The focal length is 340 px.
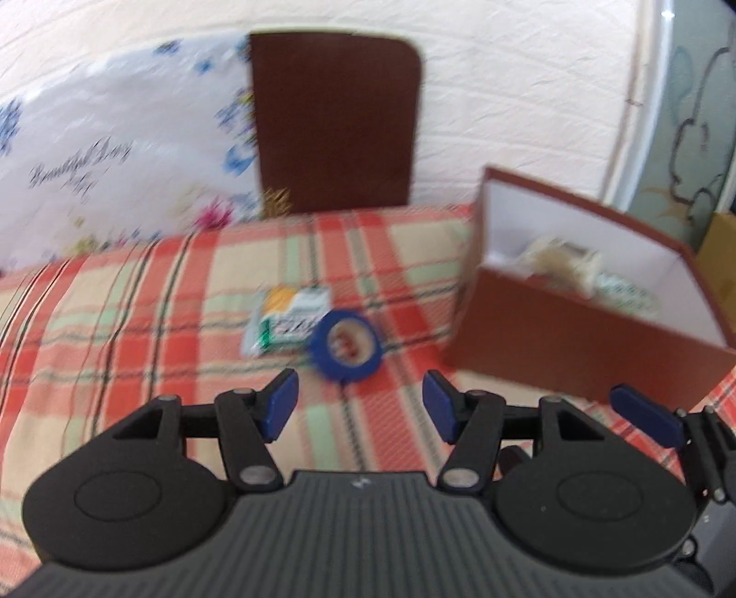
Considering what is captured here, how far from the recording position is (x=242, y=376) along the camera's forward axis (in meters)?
0.24

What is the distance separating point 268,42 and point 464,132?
0.28 m

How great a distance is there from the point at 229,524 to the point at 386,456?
169mm

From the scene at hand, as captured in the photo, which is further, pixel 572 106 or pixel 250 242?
pixel 572 106

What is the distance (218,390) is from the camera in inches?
8.86

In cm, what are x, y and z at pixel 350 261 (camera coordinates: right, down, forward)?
(-0.9, -3.5, 33.8)

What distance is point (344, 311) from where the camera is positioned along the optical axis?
0.802 ft

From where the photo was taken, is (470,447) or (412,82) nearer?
(470,447)

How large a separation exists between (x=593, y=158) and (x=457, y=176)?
31.4 centimetres

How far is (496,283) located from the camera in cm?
18.5

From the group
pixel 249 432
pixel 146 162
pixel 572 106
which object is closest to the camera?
pixel 249 432

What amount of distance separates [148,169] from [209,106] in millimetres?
101

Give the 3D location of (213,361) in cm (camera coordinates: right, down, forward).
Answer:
(-11.0, 4.8, 24.2)

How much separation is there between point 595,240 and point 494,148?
22.6 cm

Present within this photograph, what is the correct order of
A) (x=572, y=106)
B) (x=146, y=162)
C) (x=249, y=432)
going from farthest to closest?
(x=572, y=106) → (x=146, y=162) → (x=249, y=432)

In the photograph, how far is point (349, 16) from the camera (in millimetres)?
290

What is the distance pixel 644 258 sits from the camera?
11.26 inches

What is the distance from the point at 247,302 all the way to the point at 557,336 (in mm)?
246

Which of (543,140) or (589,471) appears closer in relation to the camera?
(589,471)

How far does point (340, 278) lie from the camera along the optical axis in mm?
321

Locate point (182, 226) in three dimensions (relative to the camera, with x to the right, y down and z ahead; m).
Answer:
(-0.218, -0.088, 0.378)

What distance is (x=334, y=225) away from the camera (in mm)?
383

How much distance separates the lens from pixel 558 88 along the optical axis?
0.40 m
